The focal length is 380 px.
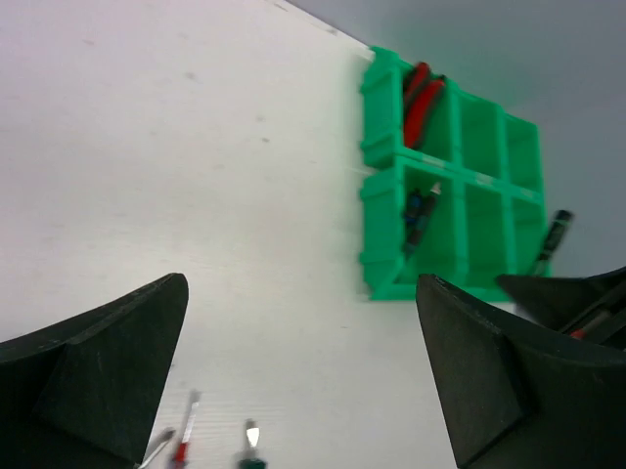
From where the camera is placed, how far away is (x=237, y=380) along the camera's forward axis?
39.7 centimetres

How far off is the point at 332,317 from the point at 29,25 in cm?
41.9

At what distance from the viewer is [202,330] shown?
15.15 inches

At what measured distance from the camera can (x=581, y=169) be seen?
2.286 ft

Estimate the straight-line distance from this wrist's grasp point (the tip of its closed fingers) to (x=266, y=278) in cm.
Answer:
28.7

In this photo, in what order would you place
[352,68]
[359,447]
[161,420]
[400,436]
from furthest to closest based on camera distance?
[352,68] > [400,436] > [359,447] > [161,420]

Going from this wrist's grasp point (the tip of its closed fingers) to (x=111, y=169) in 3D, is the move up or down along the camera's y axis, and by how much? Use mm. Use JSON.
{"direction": "up", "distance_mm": 83}

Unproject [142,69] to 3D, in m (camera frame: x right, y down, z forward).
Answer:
(-0.176, -0.173, 0.384)

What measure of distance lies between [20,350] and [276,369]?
0.370 metres

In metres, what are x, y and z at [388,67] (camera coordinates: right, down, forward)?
(0.096, -0.225, 0.496)

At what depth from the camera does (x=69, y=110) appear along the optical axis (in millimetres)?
343

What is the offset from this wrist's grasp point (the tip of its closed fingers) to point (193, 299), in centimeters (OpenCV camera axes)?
(-11.7, 4.4, 23.4)

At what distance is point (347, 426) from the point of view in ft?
1.527

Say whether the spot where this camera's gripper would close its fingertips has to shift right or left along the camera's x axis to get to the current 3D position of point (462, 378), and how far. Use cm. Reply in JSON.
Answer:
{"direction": "right", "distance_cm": 4.7}

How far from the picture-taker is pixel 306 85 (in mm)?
498

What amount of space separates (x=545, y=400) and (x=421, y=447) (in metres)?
0.540

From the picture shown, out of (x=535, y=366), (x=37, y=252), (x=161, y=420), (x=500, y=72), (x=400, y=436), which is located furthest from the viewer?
(x=500, y=72)

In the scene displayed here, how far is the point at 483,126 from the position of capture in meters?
0.633

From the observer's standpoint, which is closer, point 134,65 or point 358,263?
point 134,65

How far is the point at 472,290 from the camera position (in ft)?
1.885

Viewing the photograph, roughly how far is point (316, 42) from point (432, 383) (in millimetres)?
510

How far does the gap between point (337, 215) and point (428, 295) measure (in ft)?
1.204

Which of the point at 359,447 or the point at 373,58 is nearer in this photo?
the point at 359,447

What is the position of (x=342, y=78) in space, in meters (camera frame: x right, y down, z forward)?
(0.039, -0.227, 0.536)

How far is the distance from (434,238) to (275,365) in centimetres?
28.1

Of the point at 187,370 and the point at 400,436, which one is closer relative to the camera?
the point at 187,370

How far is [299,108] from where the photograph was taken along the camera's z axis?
1.599 ft
